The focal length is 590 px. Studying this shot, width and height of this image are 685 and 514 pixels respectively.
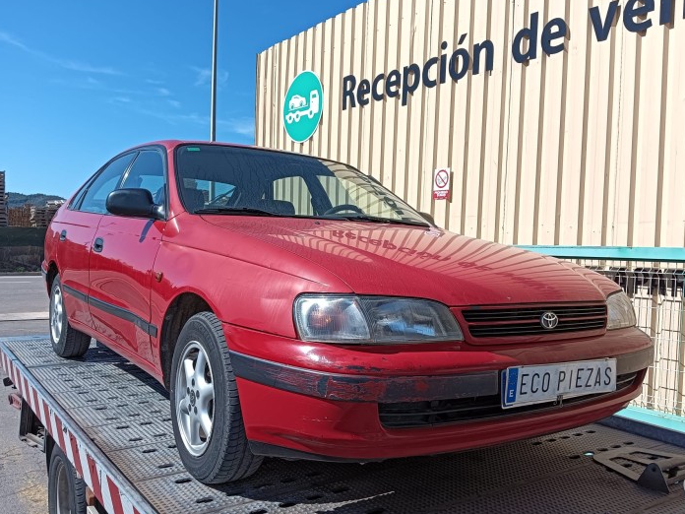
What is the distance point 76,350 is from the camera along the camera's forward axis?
3.91m

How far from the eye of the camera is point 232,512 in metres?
1.81

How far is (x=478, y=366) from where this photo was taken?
179 centimetres

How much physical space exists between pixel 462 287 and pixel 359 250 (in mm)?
402

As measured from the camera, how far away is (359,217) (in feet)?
9.86

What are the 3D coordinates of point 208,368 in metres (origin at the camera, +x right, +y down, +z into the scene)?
(-0.49, 0.41, 2.15)

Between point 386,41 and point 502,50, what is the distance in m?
2.05

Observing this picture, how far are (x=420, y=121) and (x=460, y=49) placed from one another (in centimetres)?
92

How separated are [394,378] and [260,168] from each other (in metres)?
1.71

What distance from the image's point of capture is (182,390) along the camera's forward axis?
2266 mm

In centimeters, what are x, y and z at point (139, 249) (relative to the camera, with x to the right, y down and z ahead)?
(-95, -3, 281)

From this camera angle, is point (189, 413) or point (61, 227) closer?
point (189, 413)

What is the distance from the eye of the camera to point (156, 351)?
2537 mm

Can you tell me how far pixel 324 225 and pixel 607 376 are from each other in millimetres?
1287

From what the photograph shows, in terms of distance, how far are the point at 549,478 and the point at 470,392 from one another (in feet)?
2.17

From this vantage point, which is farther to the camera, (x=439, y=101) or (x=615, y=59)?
(x=439, y=101)

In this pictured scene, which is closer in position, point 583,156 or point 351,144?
point 583,156

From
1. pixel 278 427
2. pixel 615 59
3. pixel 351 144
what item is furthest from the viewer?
pixel 351 144

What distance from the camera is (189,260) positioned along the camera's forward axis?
235cm

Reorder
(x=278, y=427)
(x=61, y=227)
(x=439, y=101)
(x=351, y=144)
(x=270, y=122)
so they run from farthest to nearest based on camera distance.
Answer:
(x=270, y=122) → (x=351, y=144) → (x=439, y=101) → (x=61, y=227) → (x=278, y=427)

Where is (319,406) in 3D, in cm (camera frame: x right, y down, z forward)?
(-7, 43, 171)

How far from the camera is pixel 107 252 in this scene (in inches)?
125

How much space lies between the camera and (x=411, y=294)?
1.84 meters
